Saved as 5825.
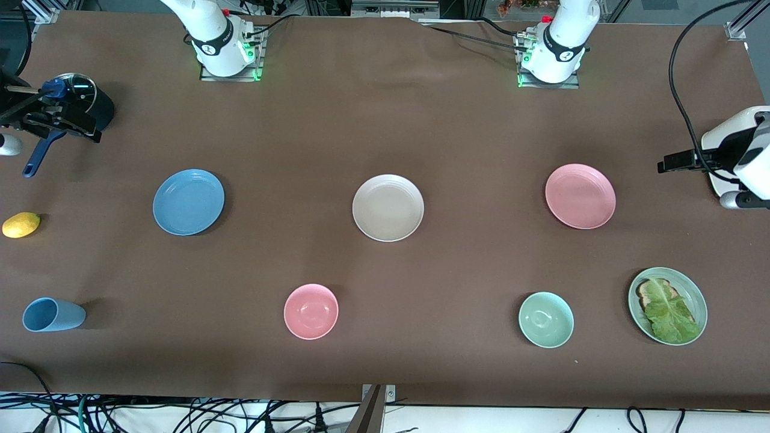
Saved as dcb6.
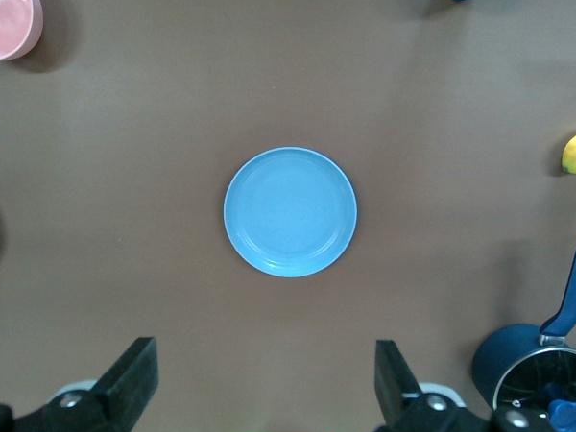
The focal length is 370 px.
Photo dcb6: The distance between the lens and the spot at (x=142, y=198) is 23 inches.
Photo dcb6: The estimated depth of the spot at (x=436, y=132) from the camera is 22 inches.
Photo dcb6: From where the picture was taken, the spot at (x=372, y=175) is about 22 inches away.
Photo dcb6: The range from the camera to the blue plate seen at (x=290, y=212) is 23 inches.
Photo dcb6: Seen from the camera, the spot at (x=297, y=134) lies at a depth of 22 inches.
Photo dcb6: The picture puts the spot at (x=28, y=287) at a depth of 24 inches.
